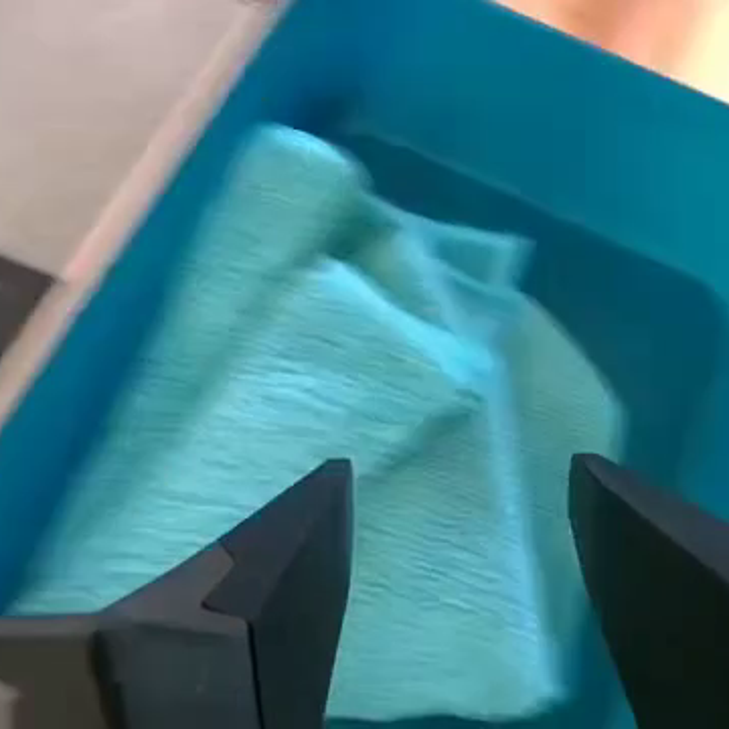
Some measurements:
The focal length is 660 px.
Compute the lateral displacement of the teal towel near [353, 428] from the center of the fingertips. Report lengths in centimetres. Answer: 2.1 cm to the left
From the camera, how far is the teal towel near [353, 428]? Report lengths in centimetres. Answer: approximately 16.5 cm
